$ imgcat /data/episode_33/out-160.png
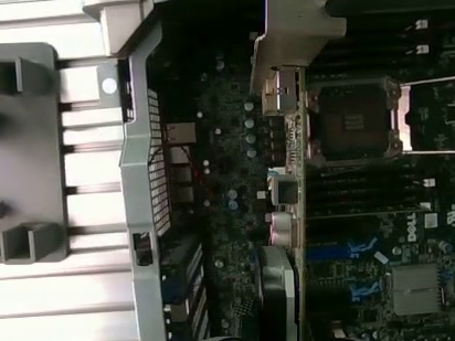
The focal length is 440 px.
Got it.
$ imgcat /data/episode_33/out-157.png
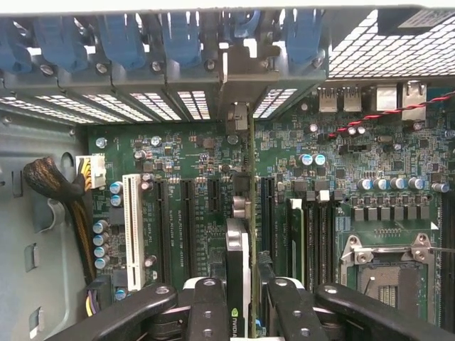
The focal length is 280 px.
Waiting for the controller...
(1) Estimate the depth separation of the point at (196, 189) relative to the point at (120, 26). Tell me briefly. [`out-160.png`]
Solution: Estimated 14.6cm.
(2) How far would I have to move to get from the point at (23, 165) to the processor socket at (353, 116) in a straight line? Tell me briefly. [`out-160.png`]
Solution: Just about 31.2cm.
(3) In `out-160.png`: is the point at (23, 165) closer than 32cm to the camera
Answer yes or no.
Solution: No
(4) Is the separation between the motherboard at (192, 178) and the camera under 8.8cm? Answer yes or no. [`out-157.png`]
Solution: No
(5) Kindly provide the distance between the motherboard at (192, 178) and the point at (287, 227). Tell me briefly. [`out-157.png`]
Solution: approx 8.4cm
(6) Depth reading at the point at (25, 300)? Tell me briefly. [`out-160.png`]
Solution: It's 44.2cm away.
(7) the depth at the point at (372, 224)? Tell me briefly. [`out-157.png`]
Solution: The depth is 22.1cm.
